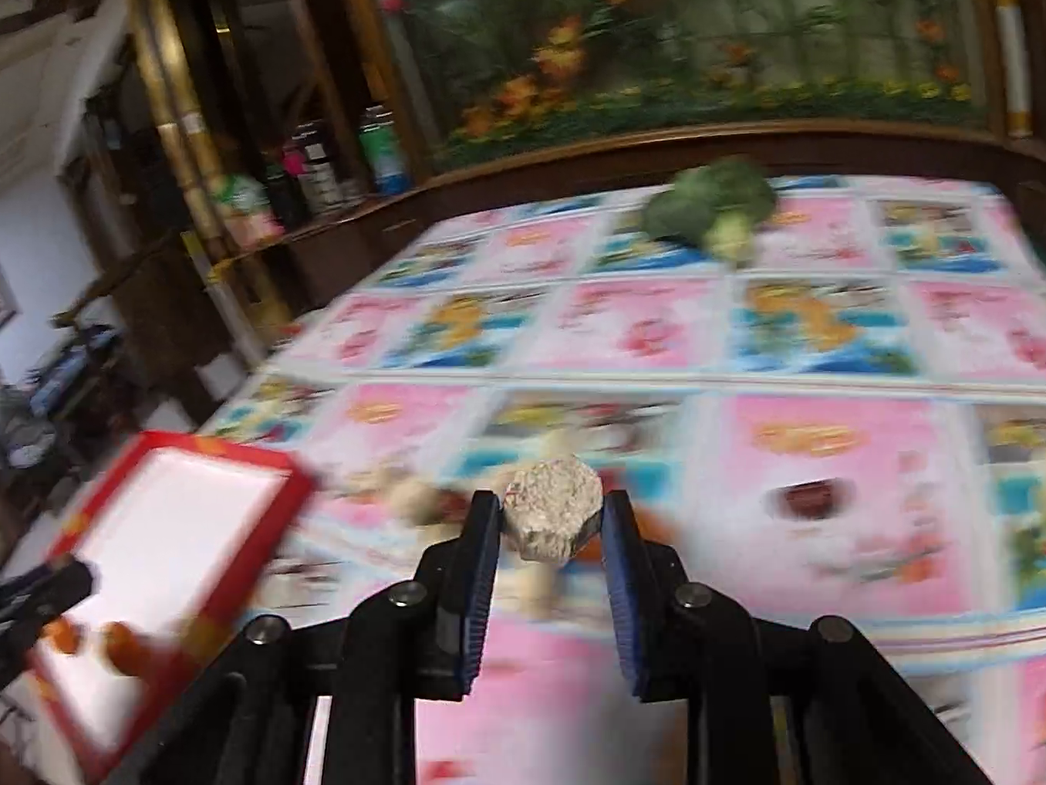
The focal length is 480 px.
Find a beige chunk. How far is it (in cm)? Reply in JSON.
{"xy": [553, 503], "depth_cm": 11.5}
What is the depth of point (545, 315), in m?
0.380
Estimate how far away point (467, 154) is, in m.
1.346
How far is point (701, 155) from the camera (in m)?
1.050
